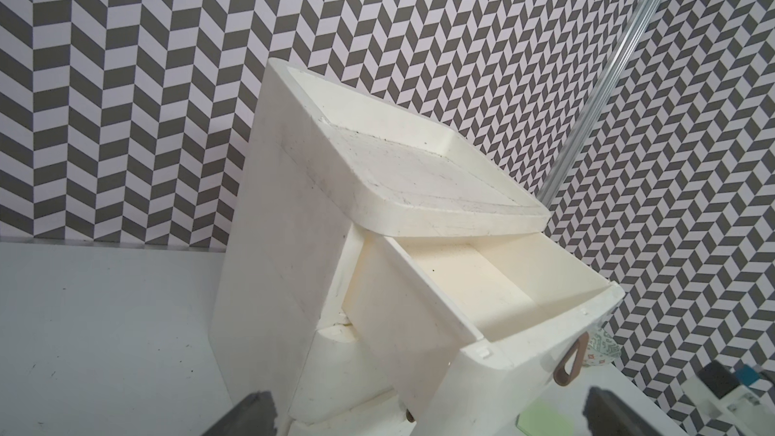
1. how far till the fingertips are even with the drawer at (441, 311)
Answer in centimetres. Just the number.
6.4
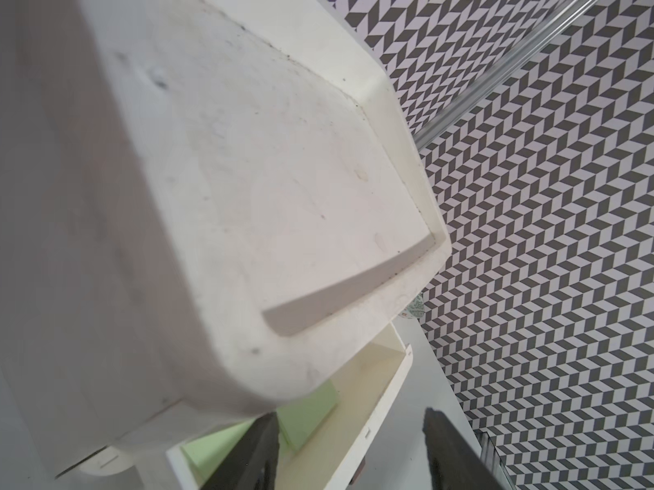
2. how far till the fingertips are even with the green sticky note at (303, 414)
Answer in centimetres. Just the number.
10.4
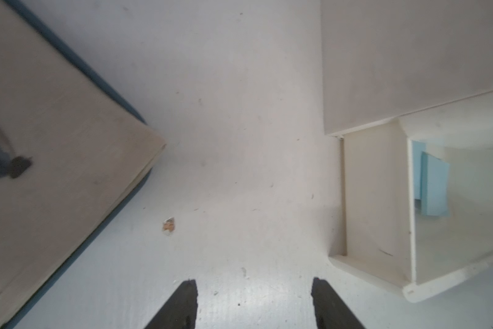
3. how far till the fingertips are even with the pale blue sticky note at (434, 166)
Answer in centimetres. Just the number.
20.7
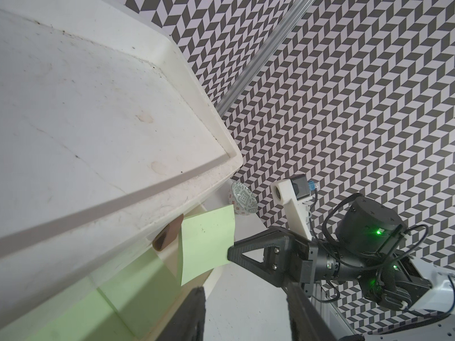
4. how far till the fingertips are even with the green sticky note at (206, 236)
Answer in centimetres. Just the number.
10.6
